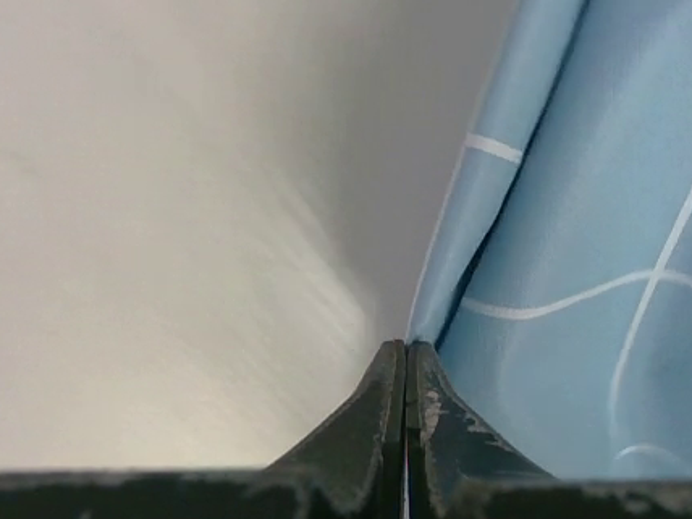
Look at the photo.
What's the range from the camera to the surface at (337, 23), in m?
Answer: 0.208 m
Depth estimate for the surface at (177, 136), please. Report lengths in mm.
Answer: 223 mm
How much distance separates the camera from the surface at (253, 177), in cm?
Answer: 22.5 cm
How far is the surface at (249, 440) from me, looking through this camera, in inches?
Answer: 10.1 in
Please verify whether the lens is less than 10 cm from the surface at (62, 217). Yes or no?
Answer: no
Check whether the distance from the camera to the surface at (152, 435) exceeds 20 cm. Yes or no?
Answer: yes
